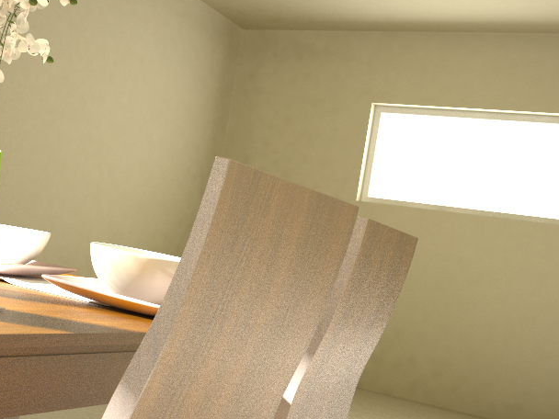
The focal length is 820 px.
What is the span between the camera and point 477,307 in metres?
6.38

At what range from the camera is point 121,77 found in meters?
6.08

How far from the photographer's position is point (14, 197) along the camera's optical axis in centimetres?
523

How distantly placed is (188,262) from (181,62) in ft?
20.2

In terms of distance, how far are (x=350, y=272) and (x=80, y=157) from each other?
4.75m

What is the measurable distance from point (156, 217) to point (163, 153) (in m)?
0.53

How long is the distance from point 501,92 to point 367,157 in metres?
1.21

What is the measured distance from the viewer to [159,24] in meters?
6.43

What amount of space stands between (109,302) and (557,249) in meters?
5.33

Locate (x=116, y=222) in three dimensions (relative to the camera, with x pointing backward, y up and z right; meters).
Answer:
(-6.23, -0.10, -1.26)

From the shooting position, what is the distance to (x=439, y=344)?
647 centimetres

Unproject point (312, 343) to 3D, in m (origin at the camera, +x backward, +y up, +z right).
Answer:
(-1.31, -0.21, 0.05)

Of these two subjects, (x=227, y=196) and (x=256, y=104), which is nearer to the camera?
(x=227, y=196)

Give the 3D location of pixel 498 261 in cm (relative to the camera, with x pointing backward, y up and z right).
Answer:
(-636, -40, 168)

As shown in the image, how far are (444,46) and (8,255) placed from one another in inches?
219

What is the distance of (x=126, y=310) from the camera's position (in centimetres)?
145

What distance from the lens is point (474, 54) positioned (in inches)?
262

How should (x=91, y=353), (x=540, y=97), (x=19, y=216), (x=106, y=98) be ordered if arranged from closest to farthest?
1. (x=91, y=353)
2. (x=19, y=216)
3. (x=106, y=98)
4. (x=540, y=97)

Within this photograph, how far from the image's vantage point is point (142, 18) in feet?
20.4

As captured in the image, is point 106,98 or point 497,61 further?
point 497,61

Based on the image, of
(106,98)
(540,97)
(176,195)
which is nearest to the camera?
(106,98)

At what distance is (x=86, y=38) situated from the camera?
5.68 m

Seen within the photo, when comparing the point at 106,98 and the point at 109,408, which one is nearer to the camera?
the point at 109,408
